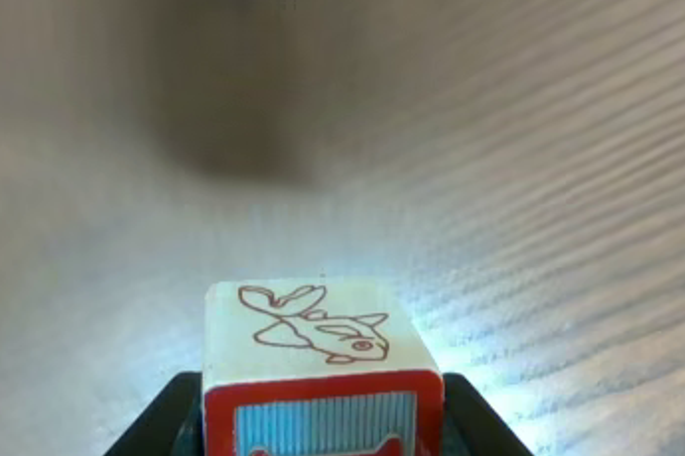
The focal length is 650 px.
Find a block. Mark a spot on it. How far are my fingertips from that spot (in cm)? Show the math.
Where the fingertips would meet: pixel (310, 409), depth ≈ 9.5 cm
Block: pixel (322, 381), depth ≈ 7.5 cm
Ahead = object depth - fingertip depth = 7.5 - 9.5 = -2.0 cm
Right of the fingertips ≈ 0.2 cm
Down from the fingertips ≈ -1.1 cm
Total distance = sqrt(ahead^2 + right^2 + down^2) = sqrt((-2.0)^2 + 0.2^2 + (-1.1)^2) = 2.3 cm
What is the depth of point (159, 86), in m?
0.157
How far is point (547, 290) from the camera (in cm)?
16.8
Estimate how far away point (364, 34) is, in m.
0.158
